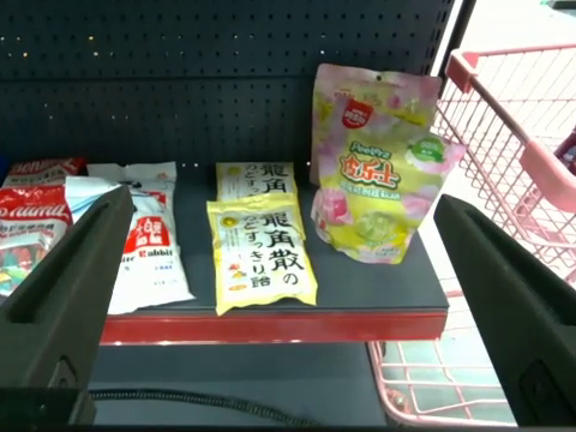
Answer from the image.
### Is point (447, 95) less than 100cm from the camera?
yes

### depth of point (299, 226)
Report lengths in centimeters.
approximately 57.4cm

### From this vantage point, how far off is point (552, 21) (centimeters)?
approximately 274.8cm

